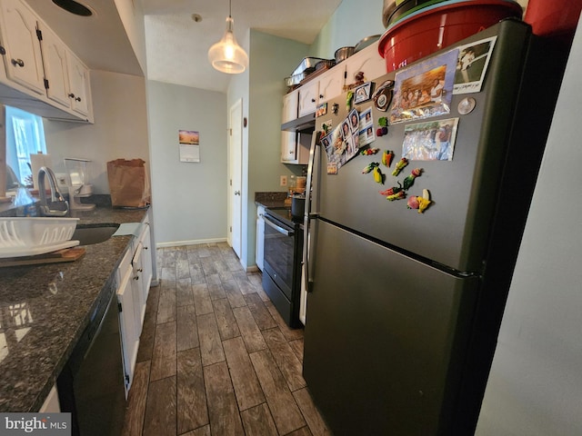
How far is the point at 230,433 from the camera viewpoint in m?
1.26

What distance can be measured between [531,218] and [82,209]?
2.66 meters

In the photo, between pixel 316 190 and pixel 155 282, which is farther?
pixel 155 282

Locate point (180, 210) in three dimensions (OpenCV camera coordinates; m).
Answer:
(-1.83, -0.13, 4.08)

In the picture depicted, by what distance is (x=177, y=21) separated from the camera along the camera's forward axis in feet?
7.77

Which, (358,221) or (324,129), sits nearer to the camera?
(358,221)

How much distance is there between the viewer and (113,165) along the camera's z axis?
204 cm

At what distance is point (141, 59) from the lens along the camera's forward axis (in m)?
2.15

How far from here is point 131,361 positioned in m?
1.43

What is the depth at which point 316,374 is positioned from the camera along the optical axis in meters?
1.36

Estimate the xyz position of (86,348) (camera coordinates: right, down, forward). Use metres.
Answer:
(-0.59, 0.38, 0.71)

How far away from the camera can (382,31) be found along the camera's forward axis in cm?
179

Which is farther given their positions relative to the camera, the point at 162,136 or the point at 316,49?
the point at 162,136

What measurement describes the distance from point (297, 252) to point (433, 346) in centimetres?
129

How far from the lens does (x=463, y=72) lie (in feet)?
2.04

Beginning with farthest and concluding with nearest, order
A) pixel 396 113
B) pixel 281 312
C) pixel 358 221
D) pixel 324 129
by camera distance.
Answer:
pixel 281 312, pixel 324 129, pixel 358 221, pixel 396 113

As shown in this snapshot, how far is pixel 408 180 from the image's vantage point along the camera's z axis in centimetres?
76

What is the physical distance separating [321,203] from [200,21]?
2391 millimetres

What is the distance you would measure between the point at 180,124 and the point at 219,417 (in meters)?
3.78

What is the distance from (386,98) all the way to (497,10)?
0.35 meters

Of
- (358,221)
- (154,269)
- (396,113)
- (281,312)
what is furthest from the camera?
(154,269)

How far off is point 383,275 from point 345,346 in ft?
1.48

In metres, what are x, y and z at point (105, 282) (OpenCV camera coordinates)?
(-0.65, 0.23, 0.86)
